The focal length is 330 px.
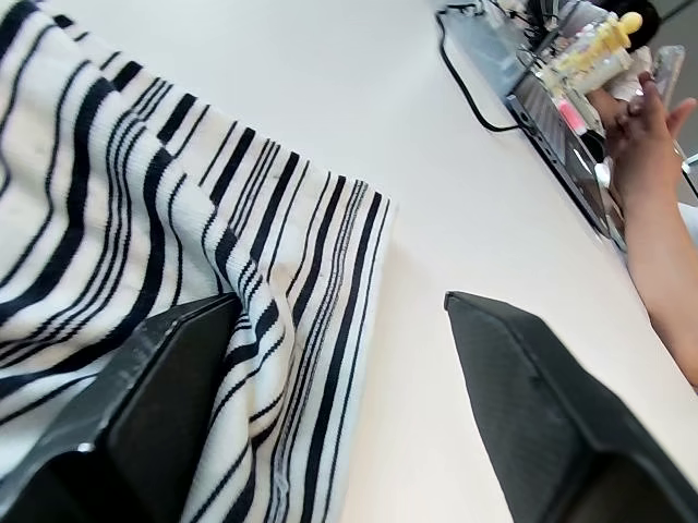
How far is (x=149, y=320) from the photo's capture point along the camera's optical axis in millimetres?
71

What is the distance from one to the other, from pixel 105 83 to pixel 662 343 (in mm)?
559

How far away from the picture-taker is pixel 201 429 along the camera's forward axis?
0.240ft

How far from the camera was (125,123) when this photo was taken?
0.086 meters

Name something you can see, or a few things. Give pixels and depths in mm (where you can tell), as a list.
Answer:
- dark desk [545, 98]
- striped hem [317, 283]: 116 mm

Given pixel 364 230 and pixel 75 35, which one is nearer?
pixel 75 35

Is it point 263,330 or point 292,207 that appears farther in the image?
point 292,207

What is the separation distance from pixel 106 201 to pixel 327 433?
0.084m

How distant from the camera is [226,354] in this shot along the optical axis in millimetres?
86

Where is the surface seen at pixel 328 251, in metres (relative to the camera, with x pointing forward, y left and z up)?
(0.124, 0.007, 0.012)

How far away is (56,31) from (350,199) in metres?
0.100

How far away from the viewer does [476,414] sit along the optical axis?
0.278 ft

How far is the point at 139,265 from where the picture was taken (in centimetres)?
8.5

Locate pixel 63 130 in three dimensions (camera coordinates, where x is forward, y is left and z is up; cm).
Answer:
(7.9, 6.9, 3.7)

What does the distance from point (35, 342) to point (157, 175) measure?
47 mm

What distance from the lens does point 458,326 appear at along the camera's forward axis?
94 mm

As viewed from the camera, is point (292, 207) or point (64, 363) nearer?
point (64, 363)

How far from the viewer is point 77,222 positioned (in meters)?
0.079
